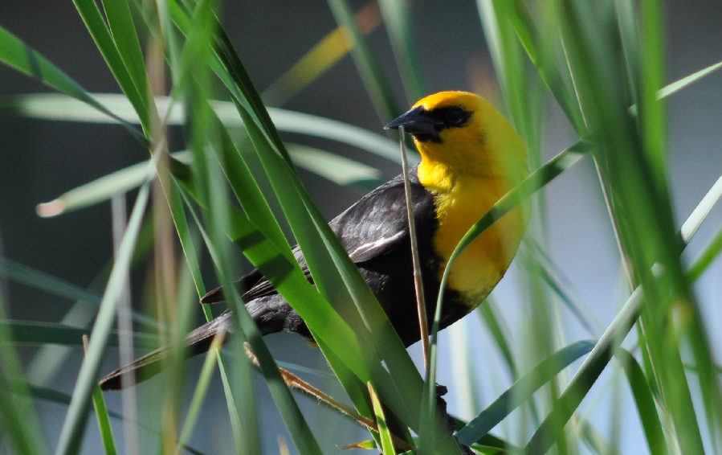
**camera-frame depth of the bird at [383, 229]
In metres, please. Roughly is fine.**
Approx. 0.45 m

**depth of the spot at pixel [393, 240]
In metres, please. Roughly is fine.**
Approx. 0.44 m

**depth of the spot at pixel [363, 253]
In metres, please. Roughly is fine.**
Approx. 0.45 m

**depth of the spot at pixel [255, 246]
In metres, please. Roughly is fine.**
Approx. 0.28 m

